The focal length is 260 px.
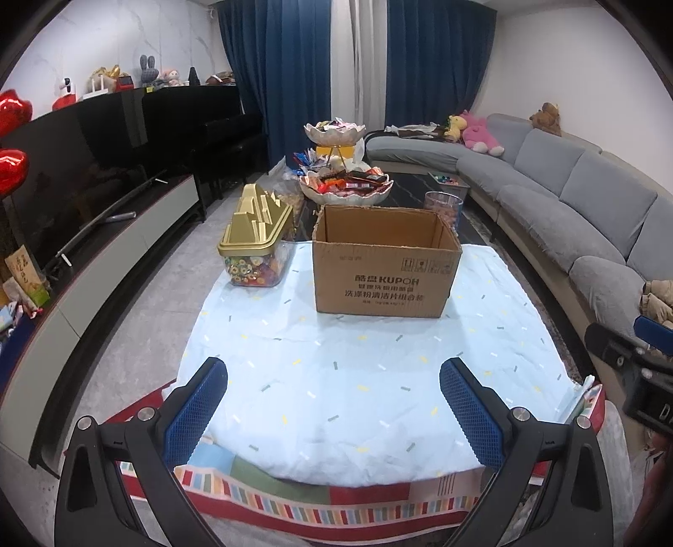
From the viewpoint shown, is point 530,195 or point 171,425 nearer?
point 171,425

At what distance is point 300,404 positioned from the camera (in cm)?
33.9

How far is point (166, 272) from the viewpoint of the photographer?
1.30 meters

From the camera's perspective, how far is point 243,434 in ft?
0.98

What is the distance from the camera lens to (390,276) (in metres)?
0.40

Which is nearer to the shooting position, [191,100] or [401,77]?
[191,100]

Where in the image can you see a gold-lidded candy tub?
(254, 244)

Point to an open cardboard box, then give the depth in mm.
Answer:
(385,269), 394 mm

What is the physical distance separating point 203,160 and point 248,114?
84.2 cm

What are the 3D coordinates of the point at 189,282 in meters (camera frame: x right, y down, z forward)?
(-0.773, -0.022, 1.234)

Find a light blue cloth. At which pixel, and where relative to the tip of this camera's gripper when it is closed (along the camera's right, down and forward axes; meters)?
[358,378], offset (0.037, 0.105, 0.241)

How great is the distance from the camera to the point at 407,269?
1.276 ft

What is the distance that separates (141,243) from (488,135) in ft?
9.52

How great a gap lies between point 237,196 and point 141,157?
99.5 cm

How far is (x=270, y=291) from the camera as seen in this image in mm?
525

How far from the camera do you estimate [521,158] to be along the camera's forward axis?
1.57 meters

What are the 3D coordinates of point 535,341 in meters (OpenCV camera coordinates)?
(0.401, 0.110, 0.391)

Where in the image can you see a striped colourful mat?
(328,505)

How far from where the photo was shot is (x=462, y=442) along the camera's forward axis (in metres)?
0.28

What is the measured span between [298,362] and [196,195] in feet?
5.63

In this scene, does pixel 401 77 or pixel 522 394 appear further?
pixel 401 77
